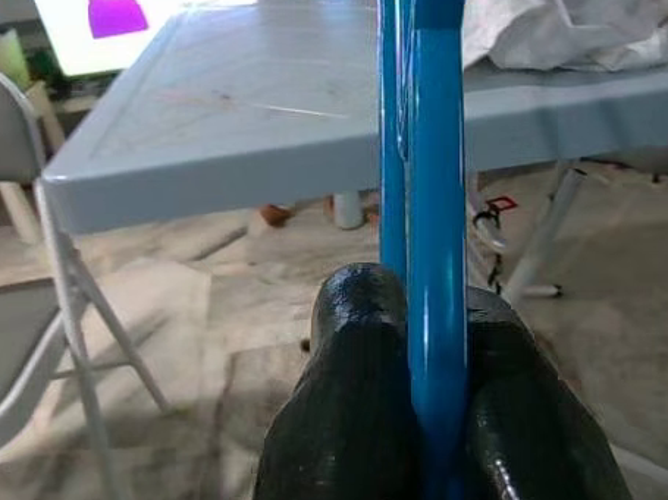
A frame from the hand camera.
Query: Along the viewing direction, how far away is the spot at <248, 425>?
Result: approximately 1.151 metres
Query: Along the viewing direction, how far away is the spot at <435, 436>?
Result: approximately 0.062 metres
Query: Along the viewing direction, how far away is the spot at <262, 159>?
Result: approximately 0.413 metres
